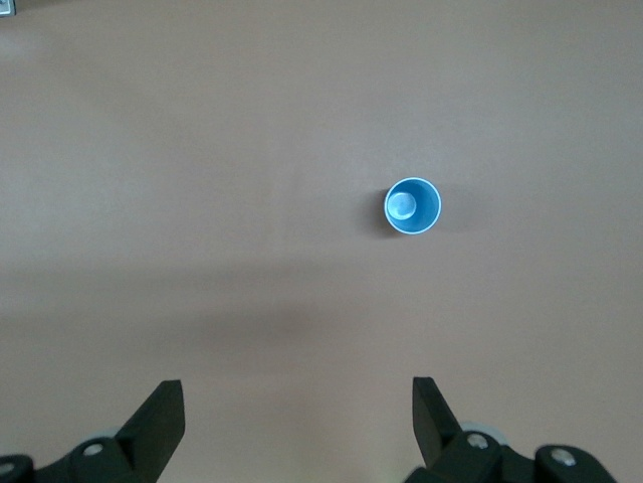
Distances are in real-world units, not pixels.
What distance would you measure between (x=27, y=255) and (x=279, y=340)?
48.2 cm

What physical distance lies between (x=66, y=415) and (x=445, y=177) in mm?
815

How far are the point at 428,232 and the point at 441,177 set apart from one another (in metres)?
0.094

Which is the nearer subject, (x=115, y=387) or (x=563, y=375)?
(x=563, y=375)

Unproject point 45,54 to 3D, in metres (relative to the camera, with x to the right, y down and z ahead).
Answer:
(-0.473, -0.320, 0.655)

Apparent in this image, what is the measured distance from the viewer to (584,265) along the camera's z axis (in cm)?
64.1

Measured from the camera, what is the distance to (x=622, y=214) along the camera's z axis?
62.8 centimetres

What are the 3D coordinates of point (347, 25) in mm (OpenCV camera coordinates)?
(37, -349, 620)

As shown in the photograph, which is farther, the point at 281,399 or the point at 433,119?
the point at 281,399

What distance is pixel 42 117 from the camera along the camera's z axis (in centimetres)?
66.7

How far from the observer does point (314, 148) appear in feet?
2.122

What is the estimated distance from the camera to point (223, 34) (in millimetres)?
634

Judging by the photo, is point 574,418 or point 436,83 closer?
point 436,83

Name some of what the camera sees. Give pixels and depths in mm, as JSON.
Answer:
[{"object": "cup", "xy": [412, 206], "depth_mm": 633}]

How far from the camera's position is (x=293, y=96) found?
2.095 ft

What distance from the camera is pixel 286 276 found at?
0.673 m

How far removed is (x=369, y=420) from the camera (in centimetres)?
69.4

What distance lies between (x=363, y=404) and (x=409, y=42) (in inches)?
24.20
